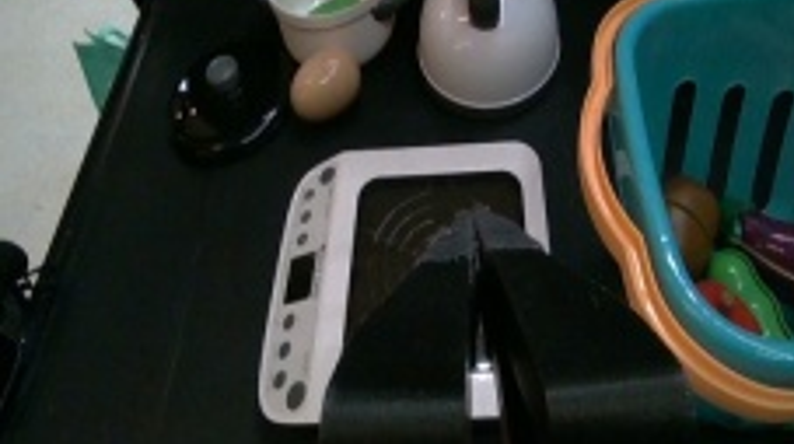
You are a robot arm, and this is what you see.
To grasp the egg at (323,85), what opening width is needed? 0.053 metres
